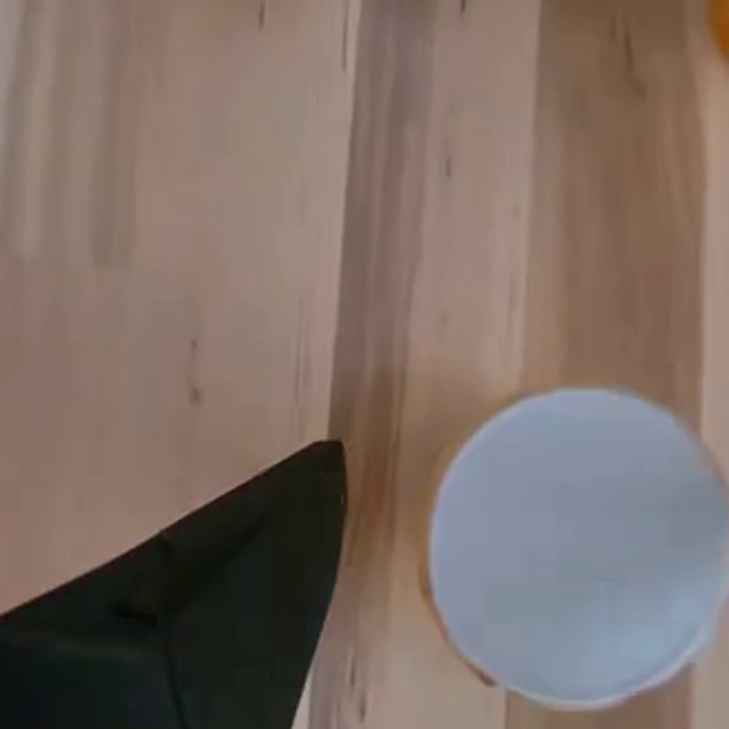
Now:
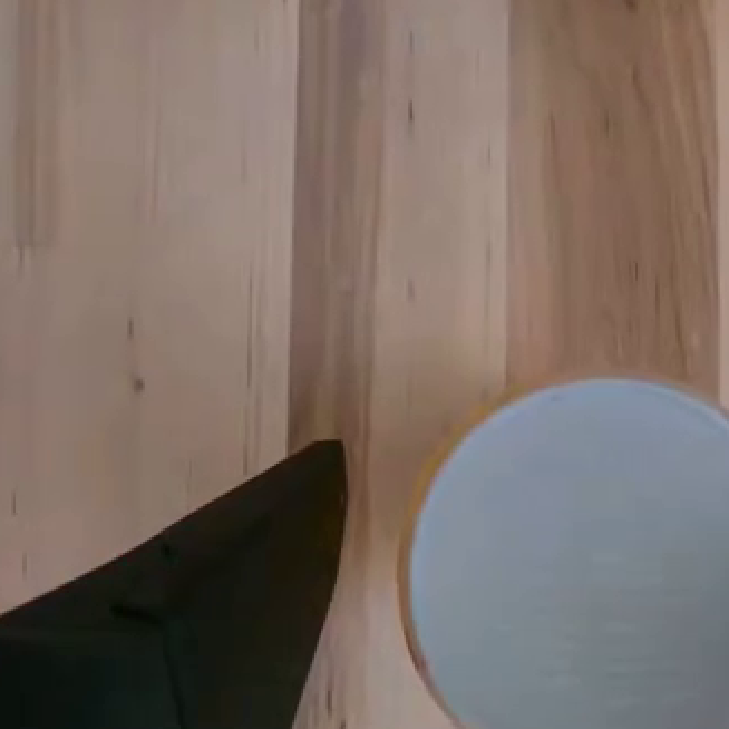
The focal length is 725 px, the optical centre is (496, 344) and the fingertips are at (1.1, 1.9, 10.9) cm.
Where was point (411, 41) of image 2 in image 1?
[451, 107]
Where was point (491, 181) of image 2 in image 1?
[515, 230]
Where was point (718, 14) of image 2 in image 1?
[711, 105]
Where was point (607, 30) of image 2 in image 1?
[618, 112]
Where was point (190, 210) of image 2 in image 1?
[252, 242]
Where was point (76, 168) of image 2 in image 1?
[152, 198]
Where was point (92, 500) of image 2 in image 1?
[148, 498]
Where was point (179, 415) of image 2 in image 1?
[231, 423]
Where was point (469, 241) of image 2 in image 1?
[493, 281]
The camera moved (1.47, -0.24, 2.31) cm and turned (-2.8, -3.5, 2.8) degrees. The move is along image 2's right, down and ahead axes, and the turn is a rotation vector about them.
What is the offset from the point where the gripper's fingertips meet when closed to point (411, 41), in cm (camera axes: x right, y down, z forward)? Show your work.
Match in image 1: (451, 107)
Lens distortion: small
With the camera's turn undone = (451, 107) rotated by (2.8, 3.5, -2.8) degrees = (482, 69)
Shift in x = 482 − 411 = 71 px
Pixels from centre = 482 − 496 = -14 px
Depth = (focal length × move right − pixels from centre × move ahead) ÷ shift = (725 × 1.47 − (-14) × 2.31) ÷ 71 = (1065.75 − (-32.34)) ÷ 71 = 1098.09 ÷ 71 = 15.5 cm
Right of the camera = (x − centre x) × depth ÷ focal length = (411 − 496) × 15.5 ÷ 725 = -1.8 cm
Down from the camera = (y − centre y) × depth ÷ focal length = (41 − 344) × 15.5 ÷ 725 = -6.5 cm
Offset = (right, down, depth) − fingertips = (-1.8, -6.5, 15.5) − (1.1, 1.9, 10.9) = (-2.9, -8.4, 4.6) cm
If I closed now, would that point be between the fingertips? no
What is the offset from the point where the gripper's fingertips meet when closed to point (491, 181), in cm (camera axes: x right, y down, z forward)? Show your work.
Match in image 1: (515, 230)
Lens distortion: small
With the camera's turn undone = (515, 230) rotated by (2.8, 3.5, -2.8) degrees = (553, 191)
Shift in x = 553 − 491 = 62 px
Pixels from centre = 553 − 496 = 57 px
Depth = (focal length × move right − pixels from centre × move ahead) ÷ shift = (725 × 1.47 − 57 × 2.31) ÷ 62 = (1065.75 − 131.67) ÷ 62 = 934.08 ÷ 62 = 15.1 cm
Right of the camera = (x − centre x) × depth ÷ focal length = (491 − 496) × 15.1 ÷ 725 = -0.1 cm
Down from the camera = (y − centre y) × depth ÷ focal length = (181 − 344) × 15.1 ÷ 725 = -3.4 cm
Offset = (right, down, depth) − fingertips = (-0.1, -3.4, 15.1) − (1.1, 1.9, 10.9) = (-1.2, -5.3, 4.2) cm
If I closed now, would that point be between the fingertips? no
